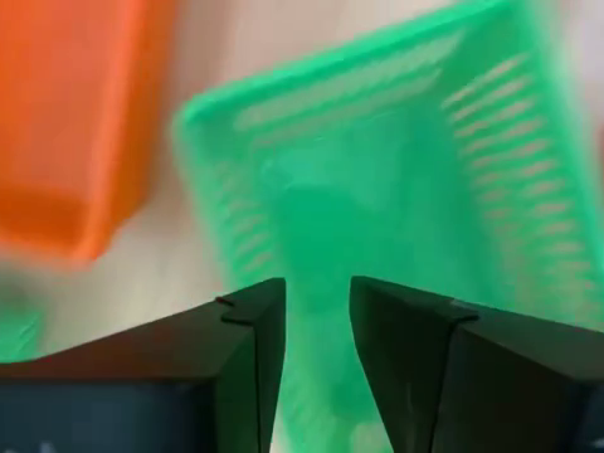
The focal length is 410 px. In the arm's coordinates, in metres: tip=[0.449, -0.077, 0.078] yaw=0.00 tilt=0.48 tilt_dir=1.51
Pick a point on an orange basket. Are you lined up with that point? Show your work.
Orange basket: at (16, 89)
Going straight down, the gripper lands at: (294, 295)
Gap right in the picture ≈ -0.128 m
Gap up in the picture ≈ 0.094 m
Picture right, in the arm's axes = (cos(yaw), sin(yaw)) = (cos(0.00), sin(0.00)) = (1.000, 0.000)
Picture up, in the arm's axes = (-sin(yaw), cos(yaw)) = (0.000, 1.000)
Move = gap right * picture right + gap up * picture up = -0.128 * (1.000, 0.000) + 0.094 * (0.000, 1.000) = (-0.128, 0.094) m
New position = tip + move = (0.449, -0.077) + (-0.128, 0.094) = (0.321, 0.017) m
Length of the move = sqrt((-0.128)^2 + 0.094^2) = 0.159 m
Lined up (within 0.02 m)? 0.159 >= 0.02, so no
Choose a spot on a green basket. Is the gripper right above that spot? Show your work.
Green basket: at (386, 162)
Going straight down, the gripper lands at: (294, 295)
Gap right in the picture ≈ 0.045 m
Gap up in the picture ≈ 0.062 m
Picture right, in the arm's axes = (cos(yaw), sin(yaw)) = (cos(0.00), sin(0.00)) = (1.000, 0.000)
Picture up, in the arm's axes = (-sin(yaw), cos(yaw)) = (0.000, 1.000)
Move = gap right * picture right + gap up * picture up = 0.045 * (1.000, 0.000) + 0.062 * (0.000, 1.000) = (0.045, 0.062) m
New position = tip + move = (0.449, -0.077) + (0.045, 0.062) = (0.494, -0.015) m
Length of the move = sqrt(0.045^2 + 0.062^2) = 0.077 m
Lined up (within 0.02 m)? 0.077 >= 0.02, so no
